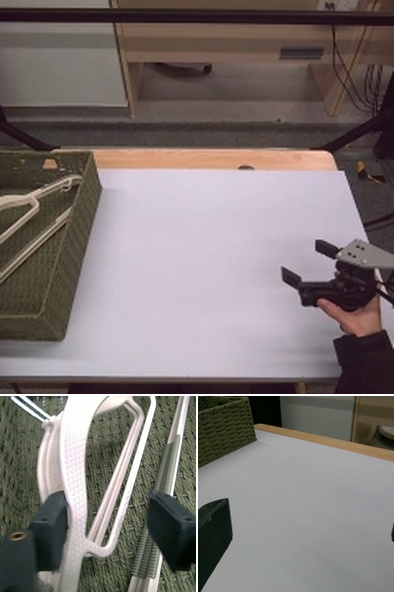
Depth of the grey ribbed bar near (166, 465) from the viewer? Measure in inches. Answer in a sentence.
The estimated depth of the grey ribbed bar near (166, 465) from the camera is 8.3 inches.
Now determine: the surface at (10, 464) or the surface at (76, 455), which is farther from the camera? Answer in a sentence.
Seen from the camera, of the surface at (10, 464) and the surface at (76, 455) the further one is the surface at (10, 464).
The surface at (161, 424) is how far from the surface at (138, 439)? Measure in inches. Answer in a sentence.
The segment joining the surface at (138, 439) and the surface at (161, 424) has a length of 1.7 inches.
I need to know: is the surface at (140, 521) over 4 inches from the camera?
yes
Please compute the straight-line distance between the surface at (23, 526) and the grey ribbed bar near (166, 465). Measure in inches. Answer in a sentence.
As the crow flies, the surface at (23, 526) to the grey ribbed bar near (166, 465) is 6.8 inches.
Tell me the distance from the viewpoint to the surface at (161, 424). Measure in inches. Answer in a sentence.
Seen from the camera, the surface at (161, 424) lies at a depth of 9.3 inches.
